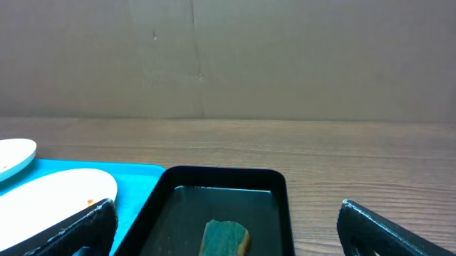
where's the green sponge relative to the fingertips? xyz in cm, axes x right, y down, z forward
[0.0, 9.4, 16.4]
